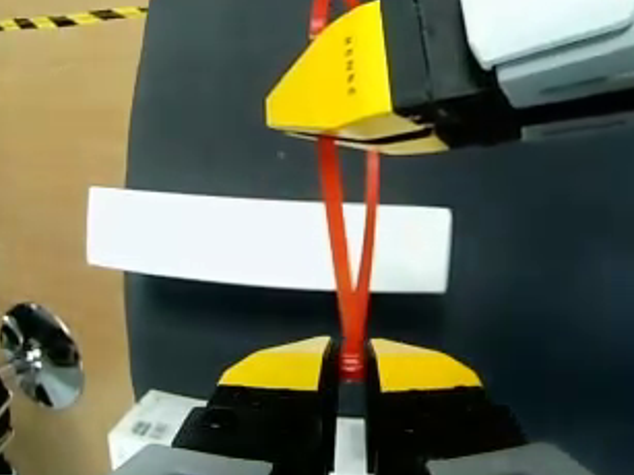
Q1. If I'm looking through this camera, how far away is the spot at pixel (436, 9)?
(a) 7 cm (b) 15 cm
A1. a

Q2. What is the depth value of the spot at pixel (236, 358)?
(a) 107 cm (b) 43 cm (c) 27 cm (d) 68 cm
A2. b

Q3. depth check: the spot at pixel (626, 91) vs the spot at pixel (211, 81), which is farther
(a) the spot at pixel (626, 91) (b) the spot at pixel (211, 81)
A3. b

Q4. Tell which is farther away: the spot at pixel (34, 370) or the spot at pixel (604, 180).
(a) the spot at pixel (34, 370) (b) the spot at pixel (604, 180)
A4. a

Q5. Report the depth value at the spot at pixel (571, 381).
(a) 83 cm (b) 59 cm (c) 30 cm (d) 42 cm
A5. d

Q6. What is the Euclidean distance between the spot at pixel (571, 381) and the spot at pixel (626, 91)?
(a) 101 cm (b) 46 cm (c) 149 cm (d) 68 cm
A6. b

